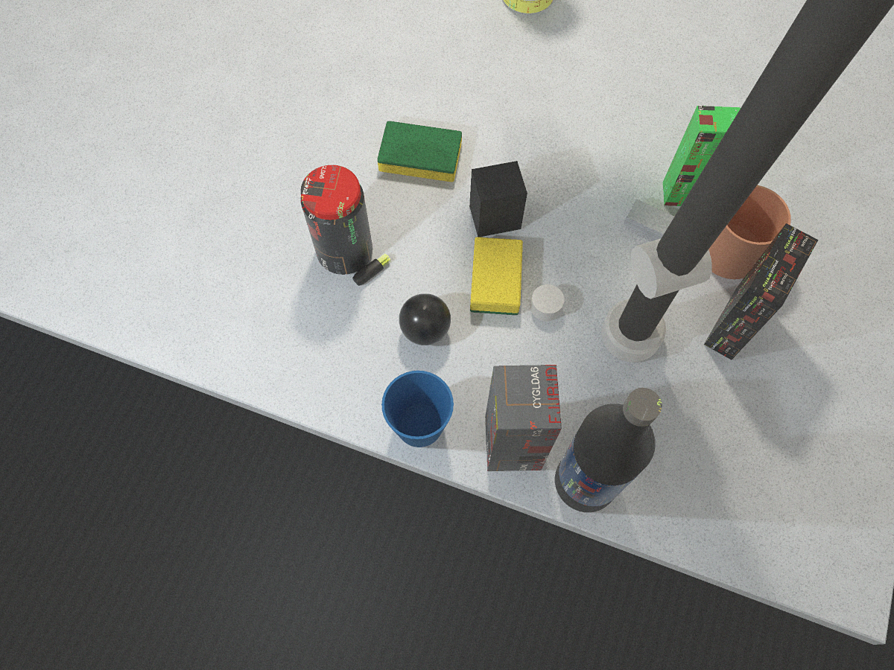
Query: Which of these is closer to the viewer: the cap seen at (547, 302) or the surface at (591, 27)?
Result: The cap seen at (547, 302)
Query: In this photo, does the box seen at (497, 198) lie less than 42 cm from the point the shot was taken from?
Result: No
Query: Find the distance between the block seen at (648, 219) and the camera.
Result: 107.1 cm
